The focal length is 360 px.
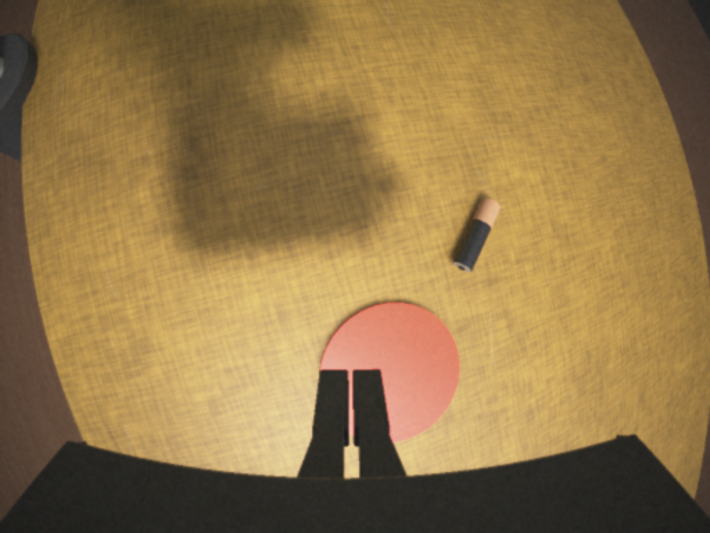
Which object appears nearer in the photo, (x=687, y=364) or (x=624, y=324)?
(x=624, y=324)

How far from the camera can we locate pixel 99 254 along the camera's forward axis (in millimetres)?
187

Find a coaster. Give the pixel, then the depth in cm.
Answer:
[404,361], 21.9 cm

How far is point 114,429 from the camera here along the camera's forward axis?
0.184 metres

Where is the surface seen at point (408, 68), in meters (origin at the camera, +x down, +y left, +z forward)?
(-0.142, -0.038, 0.232)

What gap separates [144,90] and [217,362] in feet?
0.607

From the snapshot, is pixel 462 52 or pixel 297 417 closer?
pixel 297 417

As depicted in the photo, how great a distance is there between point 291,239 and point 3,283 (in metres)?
1.343

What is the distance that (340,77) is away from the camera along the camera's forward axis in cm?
22.2

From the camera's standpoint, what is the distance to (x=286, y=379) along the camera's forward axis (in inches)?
8.21

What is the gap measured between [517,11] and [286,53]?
8.95 inches

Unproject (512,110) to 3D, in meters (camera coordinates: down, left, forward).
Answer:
(-0.123, -0.124, 0.249)

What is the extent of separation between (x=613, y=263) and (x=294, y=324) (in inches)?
10.82

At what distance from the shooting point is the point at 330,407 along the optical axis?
0.092 metres

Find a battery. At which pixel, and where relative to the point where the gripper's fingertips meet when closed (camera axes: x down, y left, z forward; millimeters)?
(476,235), offset (-56, -79, 108)

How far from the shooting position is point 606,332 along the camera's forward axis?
26.2 cm

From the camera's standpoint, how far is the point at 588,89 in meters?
0.272

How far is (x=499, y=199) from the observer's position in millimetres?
242

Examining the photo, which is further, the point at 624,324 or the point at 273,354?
the point at 624,324
